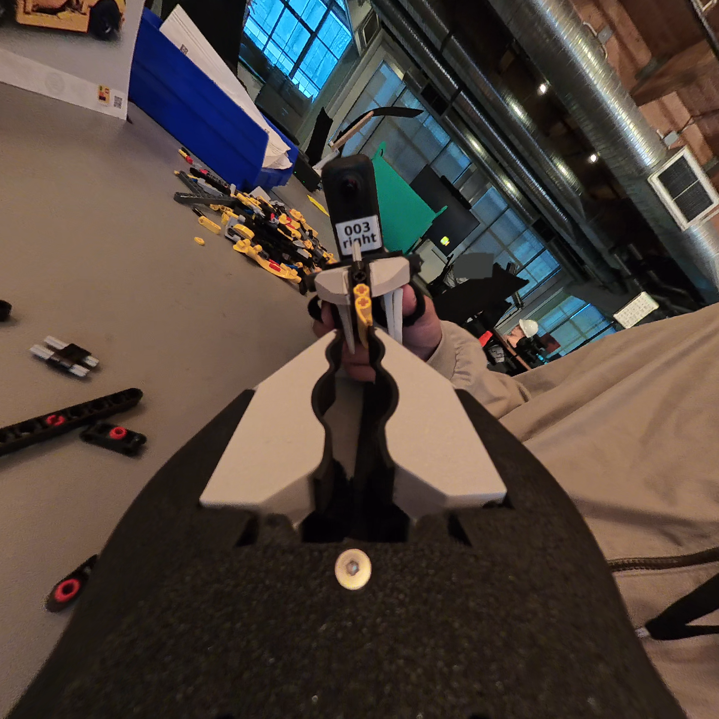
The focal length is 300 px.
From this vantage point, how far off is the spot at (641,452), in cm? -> About 25.1 cm
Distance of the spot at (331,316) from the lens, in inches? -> About 9.3 in
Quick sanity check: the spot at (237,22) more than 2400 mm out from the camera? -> No
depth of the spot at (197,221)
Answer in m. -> About 0.344 m
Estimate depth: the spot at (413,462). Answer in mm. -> About 72 mm
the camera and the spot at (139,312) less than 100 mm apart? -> No
